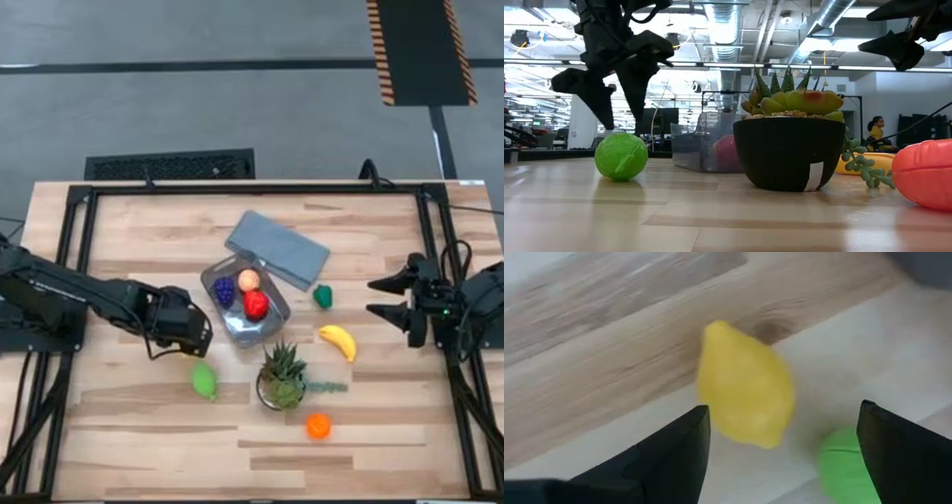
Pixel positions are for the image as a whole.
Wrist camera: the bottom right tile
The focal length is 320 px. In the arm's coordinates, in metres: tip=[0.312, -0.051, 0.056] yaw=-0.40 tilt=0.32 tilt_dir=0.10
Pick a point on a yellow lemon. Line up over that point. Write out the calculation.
Yellow lemon: at (742, 383)
Spot straight below the gripper: (759, 396)
Gap right in the picture ≈ -0.007 m
Gap up in the picture ≈ 0.007 m
Picture right, in the arm's axes = (cos(yaw), sin(yaw)) = (cos(-0.40), sin(-0.40)) = (0.921, -0.389)
Picture up, in the arm's axes = (-sin(yaw), cos(yaw)) = (0.389, 0.921)
Move = gap right × picture right + gap up × picture up = -0.007 × (0.921, -0.389) + 0.007 × (0.389, 0.921) = (-0.004, 0.009) m
Target = tip + move = (0.312, -0.051) + (-0.004, 0.009) = (0.308, -0.042) m
Distance to move = √((-0.004)² + 0.009²) = 0.010 m
Lined up before moving (within 0.02 m)? 0.010 < 0.02, so yes
